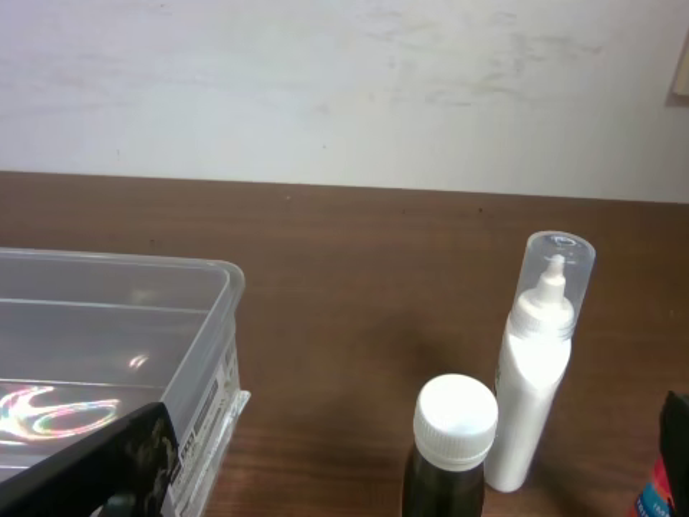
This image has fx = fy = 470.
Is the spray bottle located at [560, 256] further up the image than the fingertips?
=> Yes.
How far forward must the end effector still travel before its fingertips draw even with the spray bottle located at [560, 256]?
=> Close to 11.7 cm.
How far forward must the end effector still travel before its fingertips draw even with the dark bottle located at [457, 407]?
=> Close to 5.8 cm.
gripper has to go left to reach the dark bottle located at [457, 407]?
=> no
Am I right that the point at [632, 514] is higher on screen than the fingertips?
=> No.
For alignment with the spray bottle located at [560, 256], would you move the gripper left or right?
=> Should be right.
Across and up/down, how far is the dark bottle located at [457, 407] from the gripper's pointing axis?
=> Go 2.1 cm right and 4.7 cm down.
